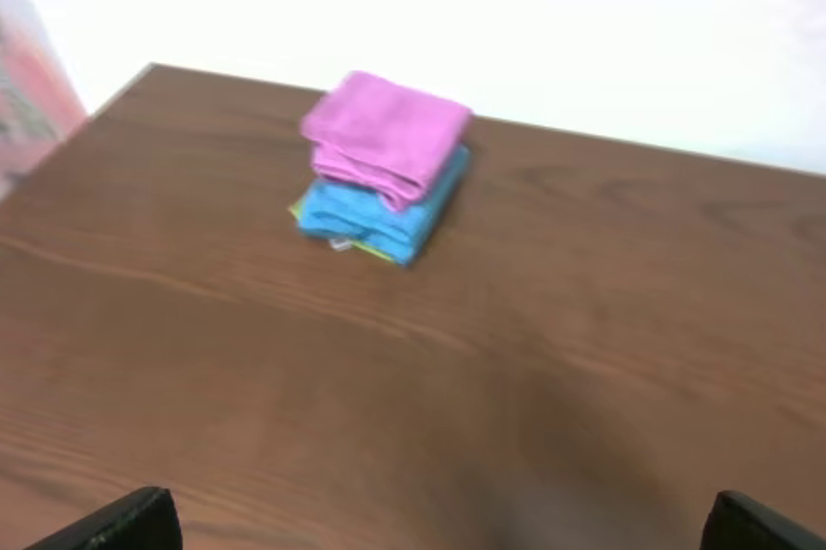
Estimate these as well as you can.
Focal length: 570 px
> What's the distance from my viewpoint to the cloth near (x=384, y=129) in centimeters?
51.2
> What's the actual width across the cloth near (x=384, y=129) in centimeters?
12.9
